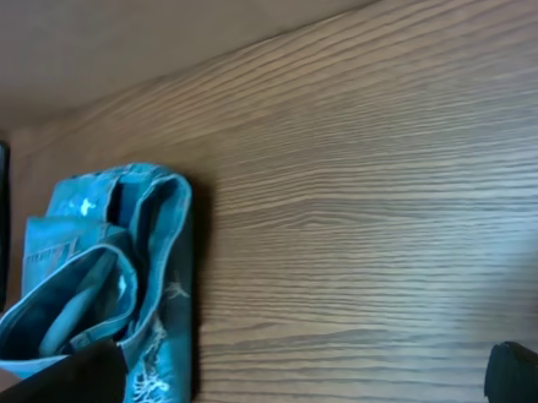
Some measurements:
### left or right of the gripper, the jeans at (108, 243)? Reply in plain English.
I'm going with left.

### Question for the scene: gripper goes 10 centimetres ahead in its facing direction — is the jeans at (108, 243) still beyond it? True or false?
True.

